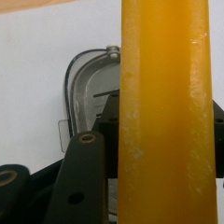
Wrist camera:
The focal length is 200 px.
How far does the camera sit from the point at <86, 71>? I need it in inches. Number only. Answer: 6.5
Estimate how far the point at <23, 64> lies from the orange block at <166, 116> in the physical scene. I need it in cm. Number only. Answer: 17.4
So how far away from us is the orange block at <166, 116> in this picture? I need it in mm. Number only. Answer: 71
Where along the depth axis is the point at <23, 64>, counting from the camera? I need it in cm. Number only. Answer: 20.5
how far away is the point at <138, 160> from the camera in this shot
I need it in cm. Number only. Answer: 7.1
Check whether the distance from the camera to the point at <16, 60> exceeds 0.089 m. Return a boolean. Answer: true
